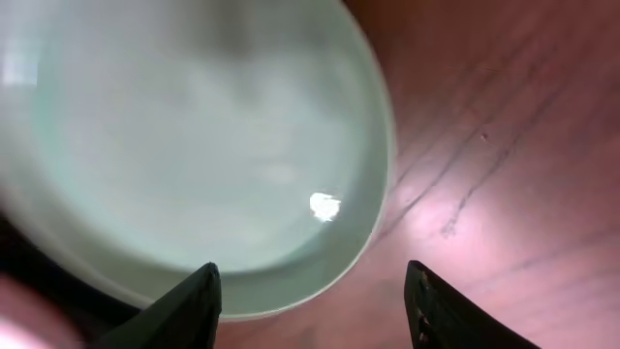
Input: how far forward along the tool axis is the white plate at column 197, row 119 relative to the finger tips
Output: 6.6cm
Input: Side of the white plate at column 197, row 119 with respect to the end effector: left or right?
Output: left
